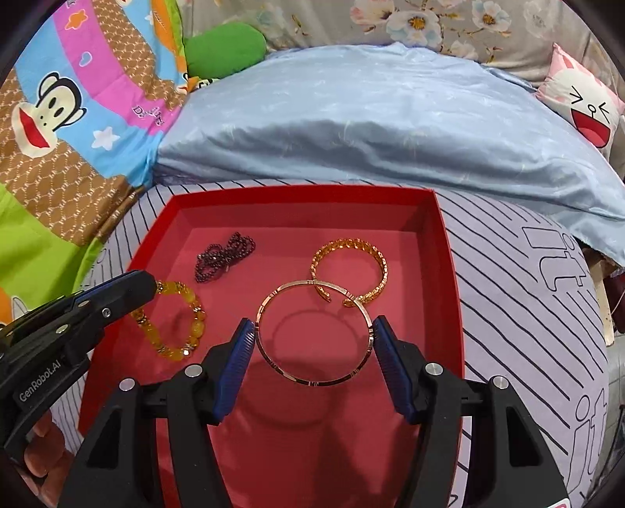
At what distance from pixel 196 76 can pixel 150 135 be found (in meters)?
0.468

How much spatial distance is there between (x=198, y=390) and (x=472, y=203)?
0.877 feet

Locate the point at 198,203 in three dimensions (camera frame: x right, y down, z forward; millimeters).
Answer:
(-109, -57, 206)

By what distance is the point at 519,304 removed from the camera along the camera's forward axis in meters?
0.140

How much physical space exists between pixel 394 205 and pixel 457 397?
14.7 cm

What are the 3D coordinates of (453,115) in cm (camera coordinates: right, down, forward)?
(20.9, -22.0, 26.8)

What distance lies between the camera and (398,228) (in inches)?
7.59

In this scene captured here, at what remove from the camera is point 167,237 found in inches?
7.96

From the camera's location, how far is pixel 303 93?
355 millimetres

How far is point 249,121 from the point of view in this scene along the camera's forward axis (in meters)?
0.305

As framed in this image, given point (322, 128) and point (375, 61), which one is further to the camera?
point (375, 61)

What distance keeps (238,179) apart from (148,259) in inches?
8.89

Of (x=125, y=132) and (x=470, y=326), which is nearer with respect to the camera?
(x=470, y=326)

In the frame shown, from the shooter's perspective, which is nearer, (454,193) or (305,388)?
(305,388)

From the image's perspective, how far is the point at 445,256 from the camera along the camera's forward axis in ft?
0.423

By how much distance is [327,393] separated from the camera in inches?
5.30

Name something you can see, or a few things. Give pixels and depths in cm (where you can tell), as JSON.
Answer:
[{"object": "yellow bead bracelet", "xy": [184, 324]}, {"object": "dark bead strand", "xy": [225, 260]}, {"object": "thin rose-gold bangle", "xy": [313, 381]}, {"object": "red tray", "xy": [444, 250], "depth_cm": 13.2}]

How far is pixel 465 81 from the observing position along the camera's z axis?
0.410 m
